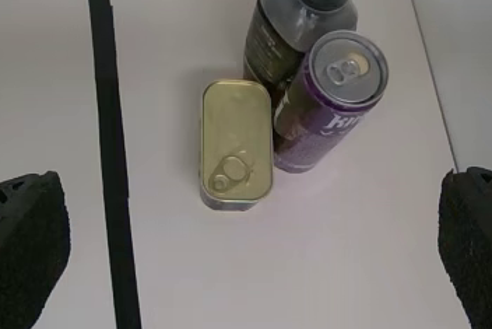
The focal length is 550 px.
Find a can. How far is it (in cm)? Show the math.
Pixel: (340, 81)
Endpoints: (292, 84), (355, 123)
Apparent size = sqrt((355 - 292)**2 + (123 - 84)**2) = 74 px
Actual size ~ 5.0 cm
Depth = focal length * actual size / apparent size = 550 * 5.0 / 74 = 37.2 cm
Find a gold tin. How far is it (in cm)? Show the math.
Pixel: (238, 126)
Endpoints: (201, 145), (271, 145)
Apparent size = 271 - 201 = 70 px
Actual size ~ 5.5 cm
Depth = focal length * actual size / apparent size = 550 * 5.5 / 70 = 43.2 cm
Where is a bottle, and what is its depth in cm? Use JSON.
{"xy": [302, 4], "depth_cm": 37.3}
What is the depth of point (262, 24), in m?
0.405
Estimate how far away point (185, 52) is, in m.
0.498
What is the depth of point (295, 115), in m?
0.391
